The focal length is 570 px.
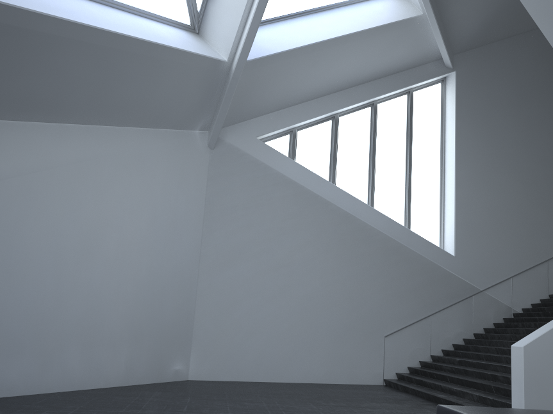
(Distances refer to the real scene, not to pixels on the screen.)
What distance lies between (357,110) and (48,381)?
36.6ft

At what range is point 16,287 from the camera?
29.5 ft

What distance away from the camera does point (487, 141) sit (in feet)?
58.3

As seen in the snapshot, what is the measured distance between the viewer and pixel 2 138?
9.04 meters

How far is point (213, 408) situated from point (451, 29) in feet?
42.3

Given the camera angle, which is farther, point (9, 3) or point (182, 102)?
point (182, 102)

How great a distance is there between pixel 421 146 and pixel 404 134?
701 millimetres

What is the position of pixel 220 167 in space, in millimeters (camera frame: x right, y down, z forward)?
(-1389, -991, 14242)

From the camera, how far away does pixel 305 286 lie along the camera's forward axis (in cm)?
1457

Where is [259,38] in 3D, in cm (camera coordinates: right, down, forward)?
(-41, -400, 1353)

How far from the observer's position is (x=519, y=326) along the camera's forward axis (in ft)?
50.1

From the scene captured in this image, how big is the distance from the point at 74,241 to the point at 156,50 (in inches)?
149

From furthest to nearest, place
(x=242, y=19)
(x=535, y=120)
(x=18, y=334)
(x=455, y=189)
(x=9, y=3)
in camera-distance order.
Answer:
1. (x=535, y=120)
2. (x=455, y=189)
3. (x=242, y=19)
4. (x=18, y=334)
5. (x=9, y=3)

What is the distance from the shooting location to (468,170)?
1729cm

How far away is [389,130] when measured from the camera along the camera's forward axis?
1715 cm

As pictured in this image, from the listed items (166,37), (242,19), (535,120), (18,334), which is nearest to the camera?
(18,334)

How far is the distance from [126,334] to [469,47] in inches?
536

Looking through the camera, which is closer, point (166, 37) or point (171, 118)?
point (166, 37)

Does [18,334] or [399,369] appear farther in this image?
[399,369]

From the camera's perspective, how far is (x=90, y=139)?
10.6 m

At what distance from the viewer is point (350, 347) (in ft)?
48.4

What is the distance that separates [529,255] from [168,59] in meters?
12.8

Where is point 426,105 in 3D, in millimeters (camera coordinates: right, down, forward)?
(4732, -3213, 17873)
